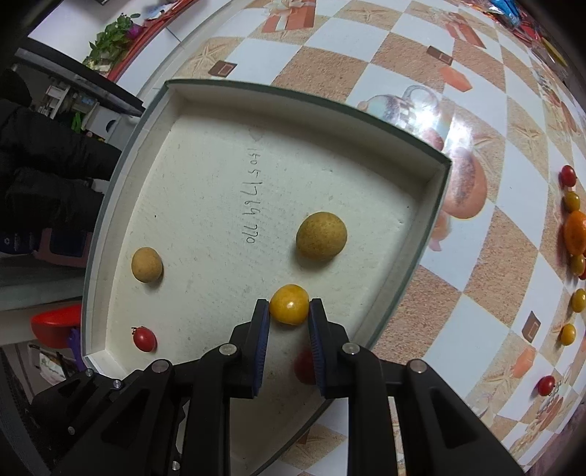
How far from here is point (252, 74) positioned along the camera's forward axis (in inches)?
5.68

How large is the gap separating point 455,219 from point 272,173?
0.389ft

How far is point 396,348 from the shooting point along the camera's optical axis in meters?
0.12

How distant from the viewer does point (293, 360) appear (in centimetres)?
12.9

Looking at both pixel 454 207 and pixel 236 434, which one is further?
pixel 236 434

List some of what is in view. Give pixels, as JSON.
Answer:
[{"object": "counter", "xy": [487, 278]}]

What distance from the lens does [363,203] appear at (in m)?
0.12

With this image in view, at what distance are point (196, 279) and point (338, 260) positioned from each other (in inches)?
3.69

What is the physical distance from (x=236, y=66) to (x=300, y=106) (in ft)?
0.34

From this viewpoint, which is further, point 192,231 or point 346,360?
point 192,231

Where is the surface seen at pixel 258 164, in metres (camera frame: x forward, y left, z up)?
(0.135, 0.019, 0.054)

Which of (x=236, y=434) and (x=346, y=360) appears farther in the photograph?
(x=236, y=434)

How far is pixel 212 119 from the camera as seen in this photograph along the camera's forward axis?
0.476ft

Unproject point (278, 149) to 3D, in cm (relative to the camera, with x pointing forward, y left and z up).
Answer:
(13.2, 0.6, 6.3)

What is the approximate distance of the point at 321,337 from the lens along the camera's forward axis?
0.280ft

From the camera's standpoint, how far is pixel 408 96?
0.383ft

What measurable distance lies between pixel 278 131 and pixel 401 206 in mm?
90

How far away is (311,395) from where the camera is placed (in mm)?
125
